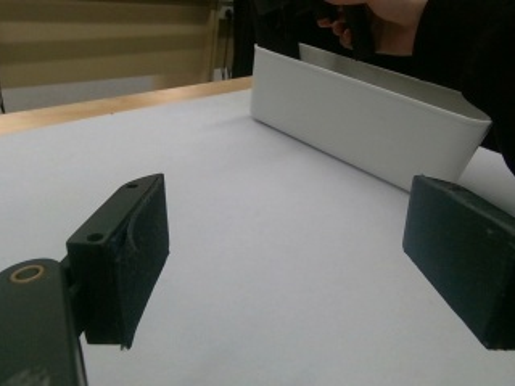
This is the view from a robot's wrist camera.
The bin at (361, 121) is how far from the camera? Approximately 37.3 centimetres.
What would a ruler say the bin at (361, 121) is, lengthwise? Approximately 26.0 centimetres.
